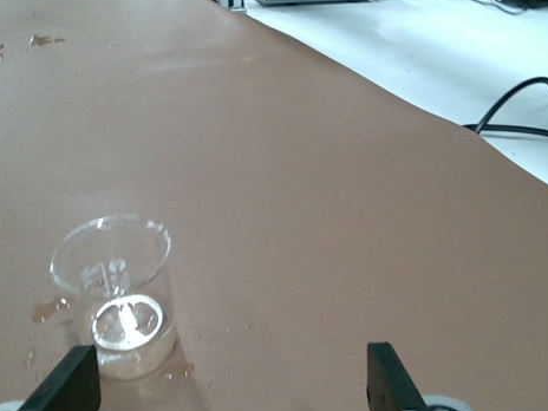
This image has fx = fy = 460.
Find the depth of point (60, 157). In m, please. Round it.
0.37
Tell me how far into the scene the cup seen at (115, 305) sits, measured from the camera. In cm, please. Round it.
24
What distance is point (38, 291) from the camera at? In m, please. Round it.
0.25
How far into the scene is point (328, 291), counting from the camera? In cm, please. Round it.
26
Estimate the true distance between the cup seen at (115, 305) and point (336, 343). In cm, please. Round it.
11
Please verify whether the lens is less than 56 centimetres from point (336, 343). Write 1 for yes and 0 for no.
1
